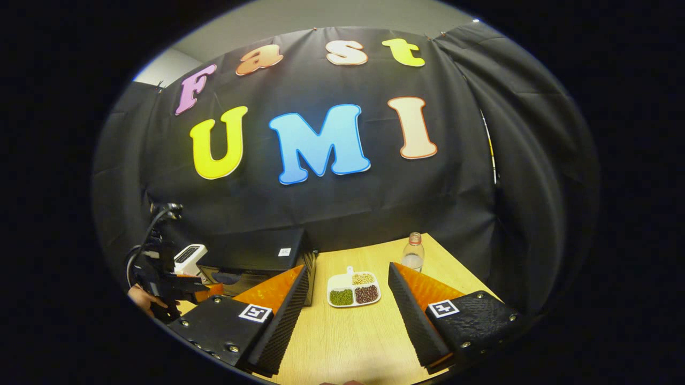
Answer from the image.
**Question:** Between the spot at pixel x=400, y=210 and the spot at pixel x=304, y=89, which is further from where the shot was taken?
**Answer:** the spot at pixel x=400, y=210

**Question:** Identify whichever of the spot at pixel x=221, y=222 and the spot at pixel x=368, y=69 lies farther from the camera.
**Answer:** the spot at pixel x=221, y=222

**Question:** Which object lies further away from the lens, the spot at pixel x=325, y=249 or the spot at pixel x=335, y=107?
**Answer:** the spot at pixel x=325, y=249

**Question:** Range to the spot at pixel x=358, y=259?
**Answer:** 61 centimeters

